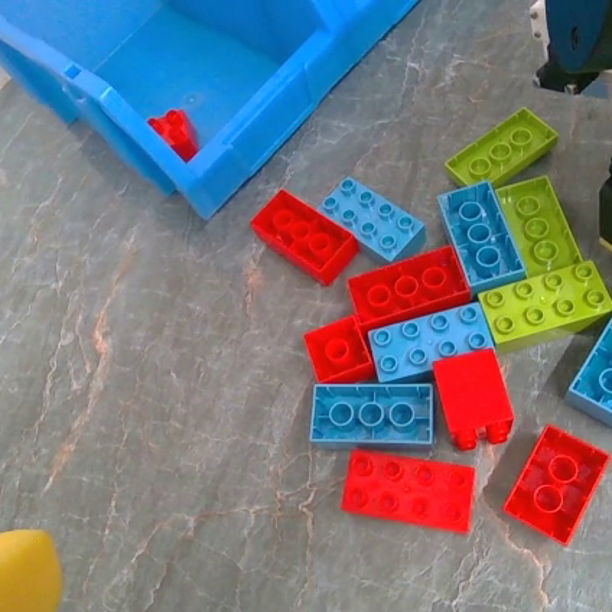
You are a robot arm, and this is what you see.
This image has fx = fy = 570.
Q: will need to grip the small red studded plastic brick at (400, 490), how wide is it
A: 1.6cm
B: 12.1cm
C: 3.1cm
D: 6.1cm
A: C: 3.1cm
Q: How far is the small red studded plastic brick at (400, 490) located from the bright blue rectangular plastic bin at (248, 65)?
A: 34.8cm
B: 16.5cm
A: A: 34.8cm
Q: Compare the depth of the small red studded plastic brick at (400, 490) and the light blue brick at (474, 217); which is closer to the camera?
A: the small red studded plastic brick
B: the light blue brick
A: A: the small red studded plastic brick
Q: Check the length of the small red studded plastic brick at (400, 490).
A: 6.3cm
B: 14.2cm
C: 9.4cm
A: A: 6.3cm
